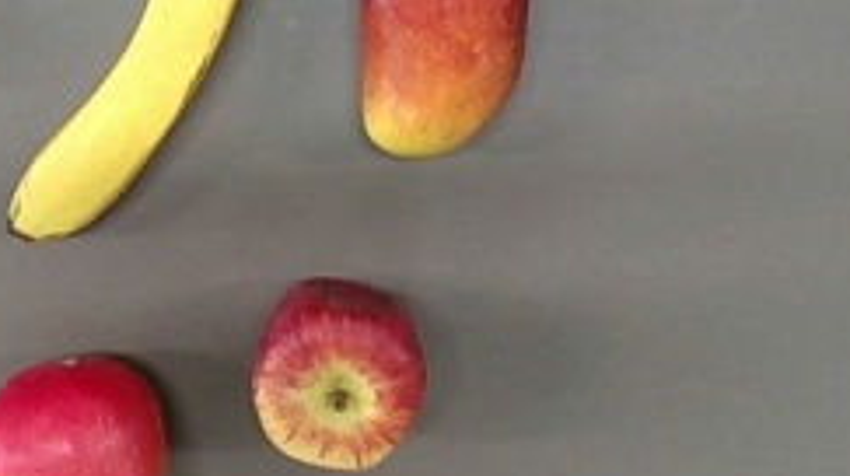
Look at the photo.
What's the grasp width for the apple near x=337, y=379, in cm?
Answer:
About 6.4 centimeters, judging by the image.
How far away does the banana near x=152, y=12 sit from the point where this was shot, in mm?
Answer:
The camera is 514 millimeters from the banana near x=152, y=12.
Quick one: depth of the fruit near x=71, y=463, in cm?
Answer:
50.6 centimeters or so.
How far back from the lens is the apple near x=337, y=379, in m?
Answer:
The camera is 0.504 meters from the apple near x=337, y=379.
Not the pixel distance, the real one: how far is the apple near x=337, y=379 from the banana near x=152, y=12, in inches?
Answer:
About 6.1 inches, straight-line.
